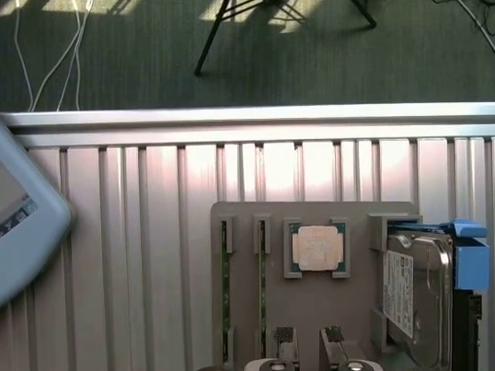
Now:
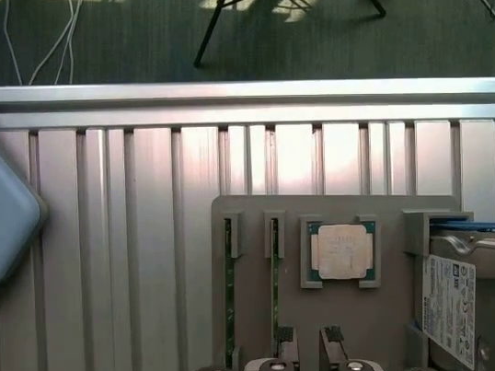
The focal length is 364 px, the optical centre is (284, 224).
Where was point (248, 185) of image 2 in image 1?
[241, 193]
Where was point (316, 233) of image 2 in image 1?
[296, 233]
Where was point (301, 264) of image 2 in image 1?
[284, 258]
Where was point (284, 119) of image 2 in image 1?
[271, 138]
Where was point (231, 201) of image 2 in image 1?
[226, 206]
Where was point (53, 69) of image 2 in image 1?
[61, 78]
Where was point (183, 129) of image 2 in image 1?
[187, 147]
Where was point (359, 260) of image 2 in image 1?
[331, 255]
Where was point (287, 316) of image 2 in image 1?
[274, 302]
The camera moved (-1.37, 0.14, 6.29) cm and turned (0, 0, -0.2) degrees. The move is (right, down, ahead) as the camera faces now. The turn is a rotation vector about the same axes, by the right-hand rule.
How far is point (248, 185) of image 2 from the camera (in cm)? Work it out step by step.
Same point in image 1: (241, 193)
Lens distortion: small
With the camera's turn undone = (241, 193) rotated by (0, 0, 0.2) degrees = (241, 193)
Disparity in y = 193 − 185 = 8 px, too small to triangulate
Estimated depth ≈ 30.6 cm
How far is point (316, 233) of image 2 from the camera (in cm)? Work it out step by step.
Same point in image 1: (296, 233)
Lens distortion: small
With the camera's turn undone = (296, 233) rotated by (0, 0, 0.2) degrees = (296, 233)
Disparity in x = 296 − 316 = -20 px
Pixels from centre = 296 − 284 = 12 px
Depth = (focal length × move right − pixels from centre × move ahead) ÷ disparity = (364 × (-1.37) − 12 × 6.29) ÷ (-20) = (-498.68 − 75.48) ÷ (-20) = -574.16 ÷ (-20) = 28.7 cm
